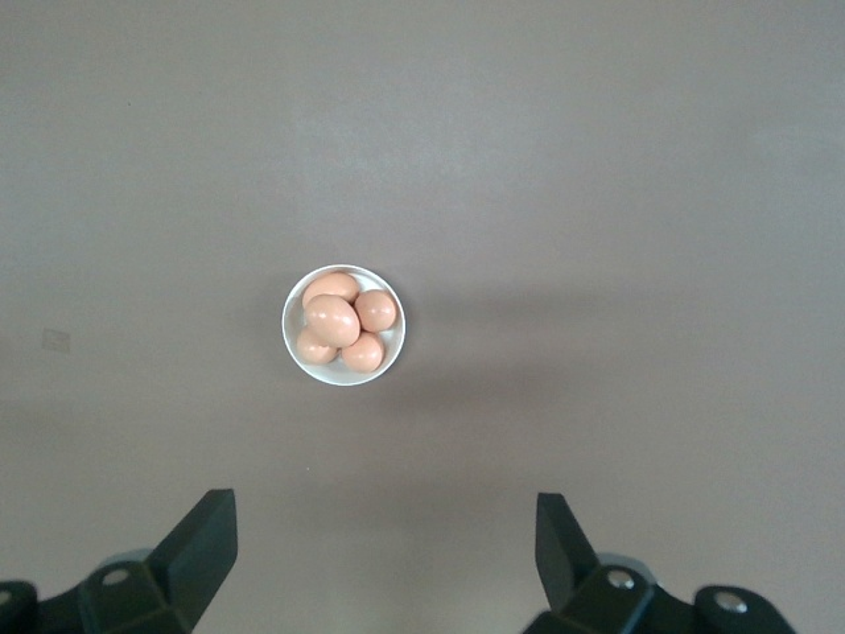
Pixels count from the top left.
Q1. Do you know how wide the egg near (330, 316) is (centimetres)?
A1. Looks like 5.6 centimetres.

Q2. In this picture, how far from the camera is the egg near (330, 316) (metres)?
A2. Looks like 0.475 metres.

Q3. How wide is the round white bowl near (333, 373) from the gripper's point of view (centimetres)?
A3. 12.1 centimetres or so.

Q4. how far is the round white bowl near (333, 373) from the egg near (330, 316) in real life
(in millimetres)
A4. About 65 millimetres.

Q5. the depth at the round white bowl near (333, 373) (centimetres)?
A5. 50.7 centimetres, roughly.

